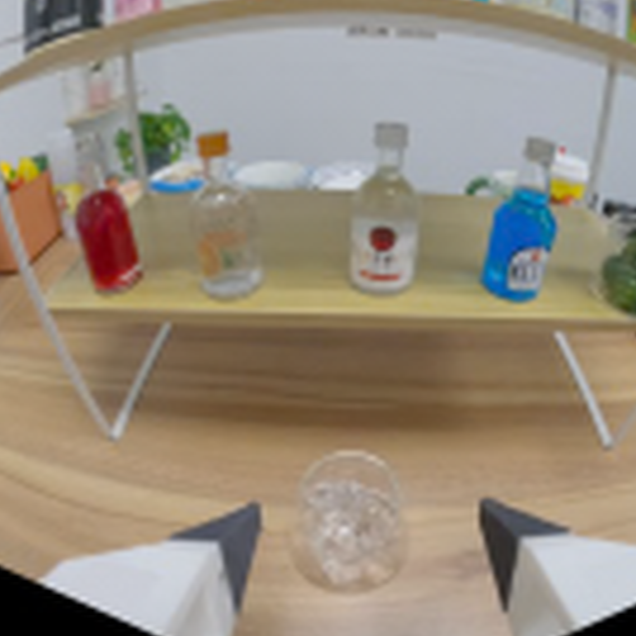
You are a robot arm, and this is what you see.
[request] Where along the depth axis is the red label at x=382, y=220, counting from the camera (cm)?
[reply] 21.5 cm
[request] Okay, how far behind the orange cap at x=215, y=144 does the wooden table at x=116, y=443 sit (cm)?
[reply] 15.1 cm
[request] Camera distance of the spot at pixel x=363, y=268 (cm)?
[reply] 23.7 cm
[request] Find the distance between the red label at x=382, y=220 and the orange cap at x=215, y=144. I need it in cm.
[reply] 9.8 cm
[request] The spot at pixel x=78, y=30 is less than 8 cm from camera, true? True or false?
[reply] False
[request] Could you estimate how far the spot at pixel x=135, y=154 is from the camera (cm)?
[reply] 38.0 cm
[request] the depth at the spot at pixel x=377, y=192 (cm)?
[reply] 21.2 cm
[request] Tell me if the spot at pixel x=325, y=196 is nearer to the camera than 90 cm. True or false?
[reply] True
